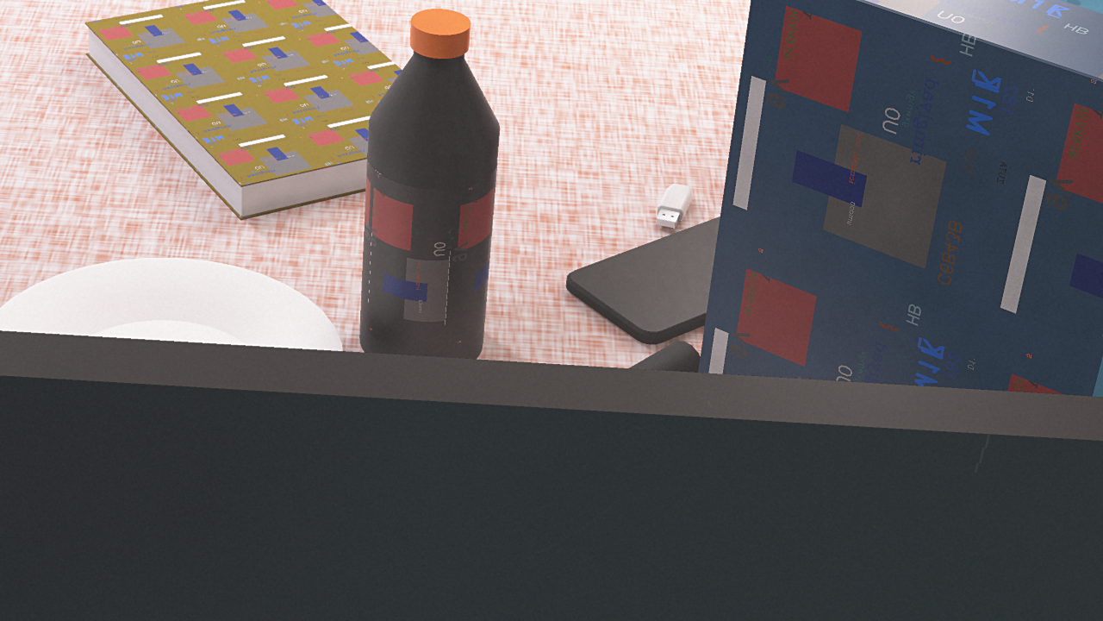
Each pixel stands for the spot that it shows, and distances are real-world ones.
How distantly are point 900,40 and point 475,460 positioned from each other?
410 millimetres

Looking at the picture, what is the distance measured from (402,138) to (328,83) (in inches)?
11.99

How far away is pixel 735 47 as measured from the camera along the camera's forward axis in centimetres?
157.6

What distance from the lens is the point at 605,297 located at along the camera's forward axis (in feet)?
4.178

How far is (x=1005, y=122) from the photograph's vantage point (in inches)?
36.16

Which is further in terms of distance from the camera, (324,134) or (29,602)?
(324,134)

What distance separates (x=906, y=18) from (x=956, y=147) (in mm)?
58

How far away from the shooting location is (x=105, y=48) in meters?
1.457

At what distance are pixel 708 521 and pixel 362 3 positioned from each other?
104.2cm

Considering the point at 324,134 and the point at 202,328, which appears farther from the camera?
the point at 324,134

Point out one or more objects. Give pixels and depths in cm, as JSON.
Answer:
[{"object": "book", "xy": [252, 95], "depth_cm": 140.9}, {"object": "plug", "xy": [674, 205], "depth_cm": 136.5}]

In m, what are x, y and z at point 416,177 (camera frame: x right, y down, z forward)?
(-0.068, -0.067, 1.144)

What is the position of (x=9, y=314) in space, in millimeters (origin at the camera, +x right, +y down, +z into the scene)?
(-285, 2, 1195)

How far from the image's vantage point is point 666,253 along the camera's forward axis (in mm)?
1320

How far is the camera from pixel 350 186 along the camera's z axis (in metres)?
1.362

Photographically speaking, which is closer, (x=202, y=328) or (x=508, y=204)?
(x=202, y=328)

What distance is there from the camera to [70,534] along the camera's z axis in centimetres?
59.4

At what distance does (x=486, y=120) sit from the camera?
1152mm
